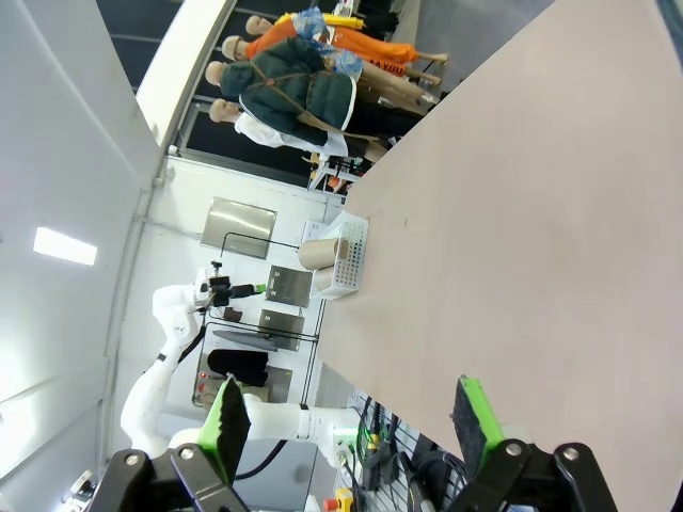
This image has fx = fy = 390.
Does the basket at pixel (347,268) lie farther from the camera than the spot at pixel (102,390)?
no
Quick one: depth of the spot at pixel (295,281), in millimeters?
approximately 4481 mm
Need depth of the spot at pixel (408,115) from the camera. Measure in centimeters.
approximately 223.7 cm
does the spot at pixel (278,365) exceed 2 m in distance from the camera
yes
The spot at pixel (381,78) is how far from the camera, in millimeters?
approximately 2336 mm
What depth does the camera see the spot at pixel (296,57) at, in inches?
approximately 80.4 in
